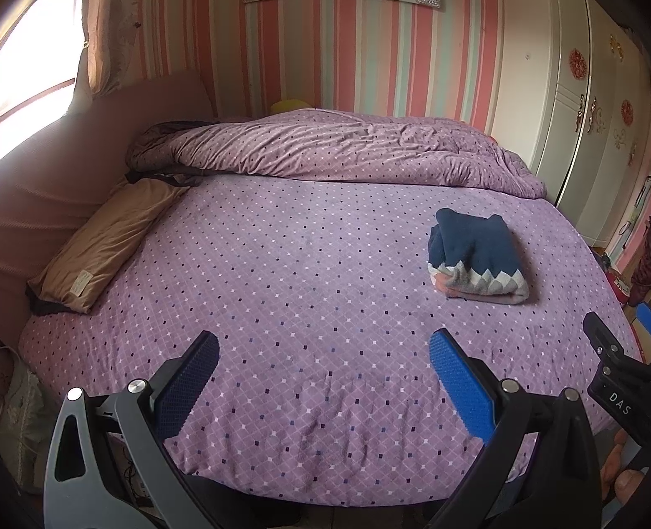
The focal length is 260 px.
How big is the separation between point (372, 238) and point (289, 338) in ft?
1.24

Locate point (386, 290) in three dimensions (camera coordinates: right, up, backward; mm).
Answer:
(140, -59, -579)

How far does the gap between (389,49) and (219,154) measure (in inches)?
53.58

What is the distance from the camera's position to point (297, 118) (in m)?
1.15

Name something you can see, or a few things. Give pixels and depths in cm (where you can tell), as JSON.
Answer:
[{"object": "purple dotted bed sheet", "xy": [301, 285], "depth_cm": 58.6}, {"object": "rumpled purple duvet", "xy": [343, 152], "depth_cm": 93.8}, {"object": "small navy sweater", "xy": [477, 256], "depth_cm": 56.1}, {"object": "tan pillow", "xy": [105, 243], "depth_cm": 59.6}, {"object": "pink headboard", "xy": [51, 181]}]

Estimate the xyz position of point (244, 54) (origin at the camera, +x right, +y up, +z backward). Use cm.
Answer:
(-56.8, 148.7, -131.6)

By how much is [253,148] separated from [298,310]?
0.71 metres

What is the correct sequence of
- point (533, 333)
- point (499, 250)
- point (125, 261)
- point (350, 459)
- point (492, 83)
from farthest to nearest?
point (492, 83) > point (125, 261) > point (499, 250) > point (533, 333) > point (350, 459)

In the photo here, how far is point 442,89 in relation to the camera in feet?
4.58

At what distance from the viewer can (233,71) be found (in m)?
1.40

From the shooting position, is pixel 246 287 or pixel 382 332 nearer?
pixel 382 332

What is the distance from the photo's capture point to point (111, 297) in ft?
1.70

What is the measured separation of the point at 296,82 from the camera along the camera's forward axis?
1.48m

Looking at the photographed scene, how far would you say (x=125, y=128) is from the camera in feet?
2.80

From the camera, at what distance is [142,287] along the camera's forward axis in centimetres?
55.5

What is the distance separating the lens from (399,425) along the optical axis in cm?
36.1

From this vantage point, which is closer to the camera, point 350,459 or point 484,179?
point 350,459

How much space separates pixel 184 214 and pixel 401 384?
854 millimetres
